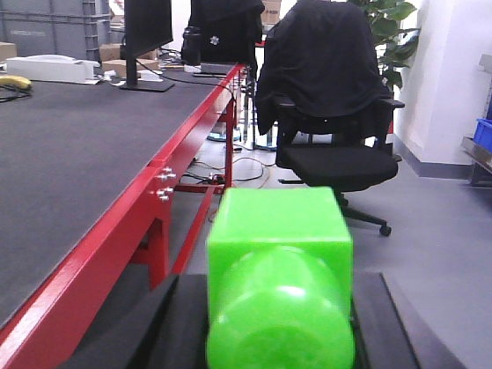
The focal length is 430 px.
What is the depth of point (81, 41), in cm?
210.3
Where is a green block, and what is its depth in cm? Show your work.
Location: (279, 276)
Opposite edges: (208, 297), (351, 297)
Size in pixels = 351 − 208 = 143 px
Real size ≈ 2.9 cm
Depth = focal length × real size / size in pixels = 430 × 2.9 / 143 = 8.7 cm
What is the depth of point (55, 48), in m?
2.107
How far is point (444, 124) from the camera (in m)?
2.901
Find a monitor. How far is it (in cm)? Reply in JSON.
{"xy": [144, 25], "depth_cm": 159.7}
